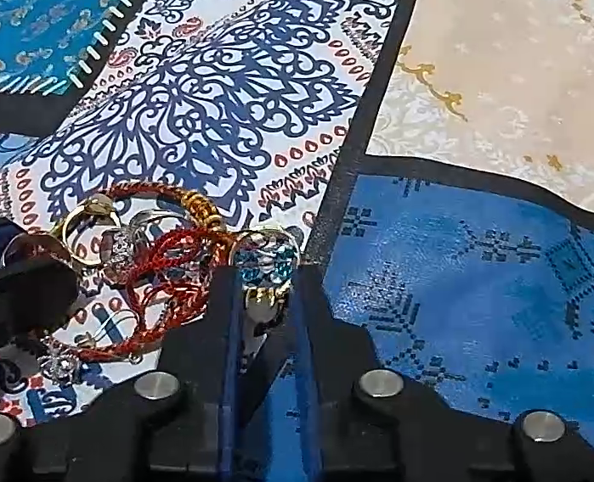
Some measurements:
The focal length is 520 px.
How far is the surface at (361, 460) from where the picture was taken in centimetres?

approx. 7.2 centimetres

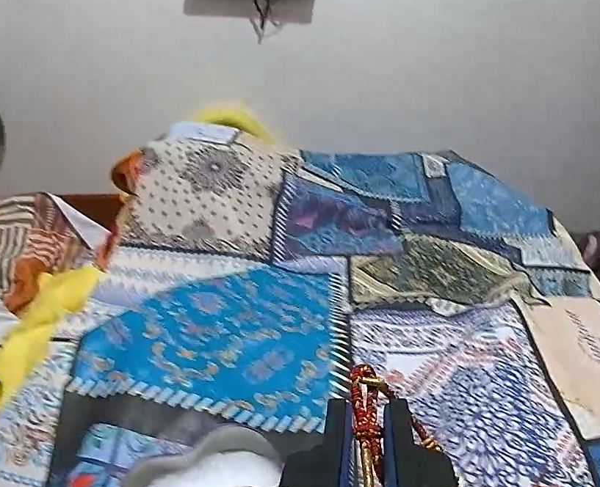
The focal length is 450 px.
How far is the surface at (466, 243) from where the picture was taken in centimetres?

approx. 62.0 centimetres

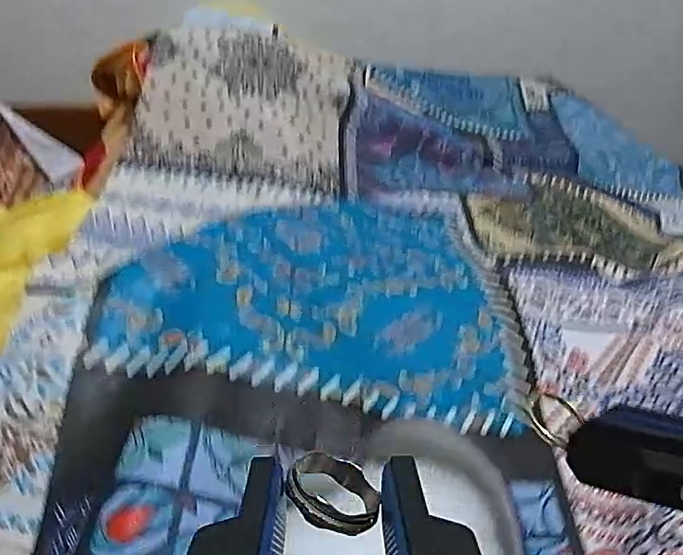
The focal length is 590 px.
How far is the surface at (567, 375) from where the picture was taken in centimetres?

approx. 30.6 centimetres

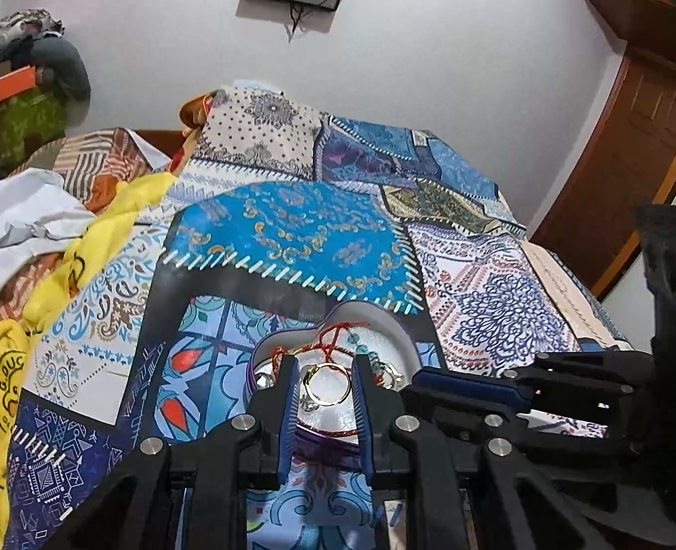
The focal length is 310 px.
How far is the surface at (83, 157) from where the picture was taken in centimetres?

approx. 58.2 centimetres

